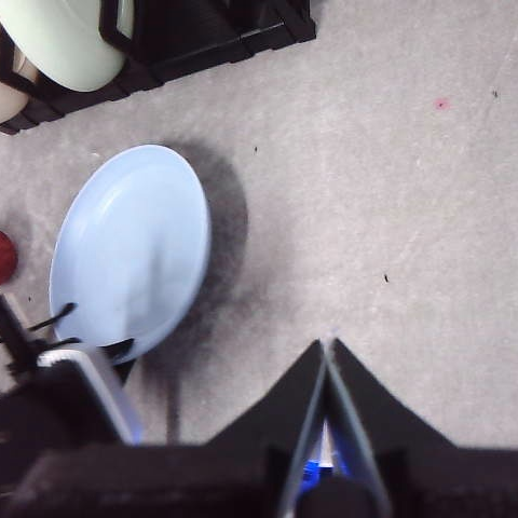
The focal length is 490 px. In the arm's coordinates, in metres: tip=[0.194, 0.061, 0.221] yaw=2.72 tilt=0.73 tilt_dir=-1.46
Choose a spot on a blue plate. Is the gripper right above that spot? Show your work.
Blue plate: at (131, 247)
Going straight down, the gripper lands at: (458, 367)
Error right in the picture ≈ -0.297 m
Error up in the picture ≈ 0.109 m
Picture right, in the arm's axes = (cos(yaw), sin(yaw)) = (cos(2.72), sin(2.72)) = (-0.912, 0.409)
Picture up, in the arm's axes = (-sin(yaw), cos(yaw)) = (-0.409, -0.912)
Move = error right × picture right + error up × picture up = -0.297 × (-0.912, 0.409) + 0.109 × (-0.409, -0.912) = (0.226, -0.221) m
New position = tip + move = (0.194, 0.061) + (0.226, -0.221) = (0.420, -0.160) m
Distance to move = √(0.226² + (-0.221)²) = 0.316 m
Lined up (within 0.02 m)? 0.316 ≥ 0.02, so no
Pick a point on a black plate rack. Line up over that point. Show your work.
Black plate rack: at (207, 33)
Going straight down, the gripper lands at: (458, 367)
Error right in the picture ≈ -0.205 m
Error up in the picture ≈ 0.297 m
Picture right, in the arm's axes = (cos(yaw), sin(yaw)) = (cos(2.72), sin(2.72)) = (-0.912, 0.409)
Picture up, in the arm's axes = (-sin(yaw), cos(yaw)) = (-0.409, -0.912)
Move = error right × picture right + error up × picture up = -0.205 × (-0.912, 0.409) + 0.297 × (-0.409, -0.912) = (0.065, -0.355) m
New position = tip + move = (0.194, 0.061) + (0.065, -0.355) = (0.259, -0.294) m
Distance to move = √(0.065² + (-0.355)²) = 0.361 m
Lined up to begin with (within 0.02 m)? 0.361 ≥ 0.02, so no
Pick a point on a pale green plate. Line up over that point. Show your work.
Pale green plate: at (56, 38)
Going straight down, the gripper lands at: (458, 367)
Error right in the picture ≈ -0.263 m
Error up in the picture ≈ 0.238 m
Picture right, in the arm's axes = (cos(yaw), sin(yaw)) = (cos(2.72), sin(2.72)) = (-0.912, 0.409)
Picture up, in the arm's axes = (-sin(yaw), cos(yaw)) = (-0.409, -0.912)
Move = error right × picture right + error up × picture up = -0.263 × (-0.912, 0.409) + 0.238 × (-0.409, -0.912) = (0.143, -0.325) m
New position = tip + move = (0.194, 0.061) + (0.143, -0.325) = (0.337, -0.264) m
Distance to move = √(0.143² + (-0.325)²) = 0.355 m
Lined up to begin with (within 0.02 m)? 0.355 ≥ 0.02, so no
